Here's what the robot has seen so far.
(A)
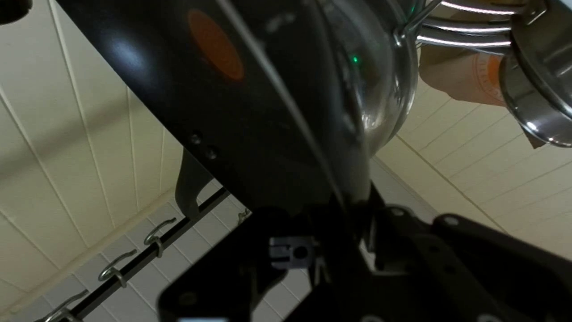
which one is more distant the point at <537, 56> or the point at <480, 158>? My answer is the point at <480, 158>.
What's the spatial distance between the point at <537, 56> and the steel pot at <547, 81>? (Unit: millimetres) The distance is about 36 mm.
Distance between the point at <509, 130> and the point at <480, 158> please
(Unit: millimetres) Around 159 mm.
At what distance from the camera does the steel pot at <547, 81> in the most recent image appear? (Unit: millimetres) 438 mm, roughly.
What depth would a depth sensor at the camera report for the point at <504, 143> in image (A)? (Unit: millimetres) 1189 mm from the camera.
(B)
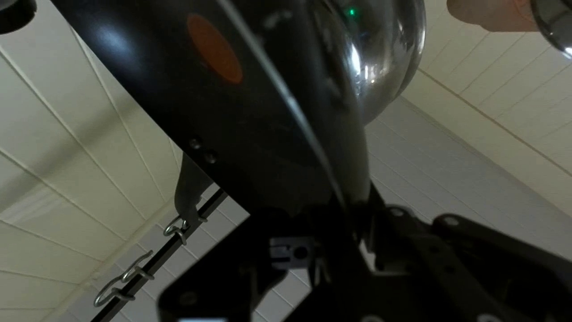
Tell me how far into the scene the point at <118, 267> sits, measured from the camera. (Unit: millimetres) I'd estimate 1038 mm.
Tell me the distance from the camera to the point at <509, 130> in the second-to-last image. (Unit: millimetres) 1156 mm from the camera.
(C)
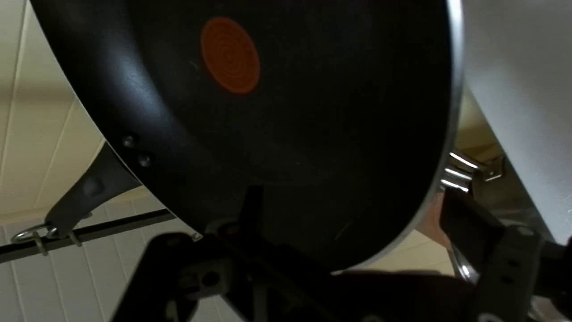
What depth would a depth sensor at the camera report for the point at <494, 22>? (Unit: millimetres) 374 mm.
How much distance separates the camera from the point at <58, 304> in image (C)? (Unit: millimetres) 871 mm, roughly.
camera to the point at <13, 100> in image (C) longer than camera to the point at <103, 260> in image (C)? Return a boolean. false
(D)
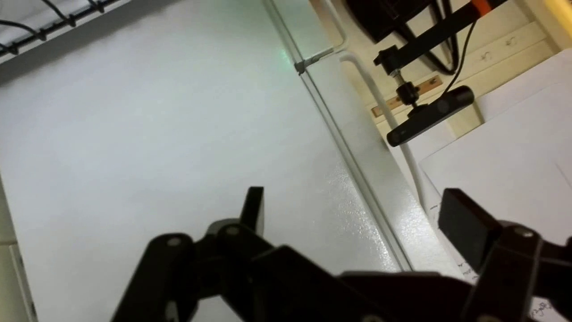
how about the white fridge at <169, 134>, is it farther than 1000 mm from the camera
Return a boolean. false
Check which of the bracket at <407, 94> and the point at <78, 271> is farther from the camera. The point at <78, 271> is further.
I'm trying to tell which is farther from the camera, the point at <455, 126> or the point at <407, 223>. That would be the point at <455, 126>.
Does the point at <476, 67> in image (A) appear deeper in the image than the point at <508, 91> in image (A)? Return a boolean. true
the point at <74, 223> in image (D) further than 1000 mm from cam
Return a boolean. false
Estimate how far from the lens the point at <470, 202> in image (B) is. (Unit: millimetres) It's about 1355 mm away.
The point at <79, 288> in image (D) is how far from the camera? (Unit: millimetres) Close to 595 mm.
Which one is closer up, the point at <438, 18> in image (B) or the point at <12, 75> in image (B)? The point at <12, 75> in image (B) sits closer.
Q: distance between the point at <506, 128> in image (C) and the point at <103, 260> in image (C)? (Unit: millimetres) 1050 mm
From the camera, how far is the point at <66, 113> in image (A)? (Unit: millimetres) Estimated at 492 mm.
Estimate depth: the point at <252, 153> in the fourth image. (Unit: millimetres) Maybe 630 mm.
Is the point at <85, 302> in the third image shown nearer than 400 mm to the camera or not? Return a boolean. false
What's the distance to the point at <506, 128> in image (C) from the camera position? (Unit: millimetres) It's 388 mm away.
